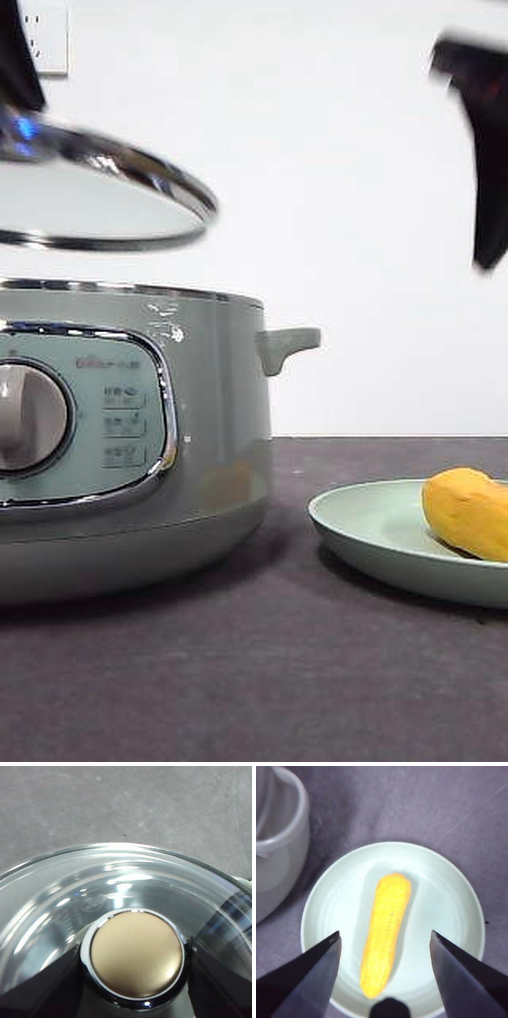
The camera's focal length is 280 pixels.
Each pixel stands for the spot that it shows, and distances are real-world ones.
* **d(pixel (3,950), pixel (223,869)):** 0.378 metres
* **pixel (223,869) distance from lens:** 0.462 metres
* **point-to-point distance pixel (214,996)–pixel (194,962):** 0.018 metres
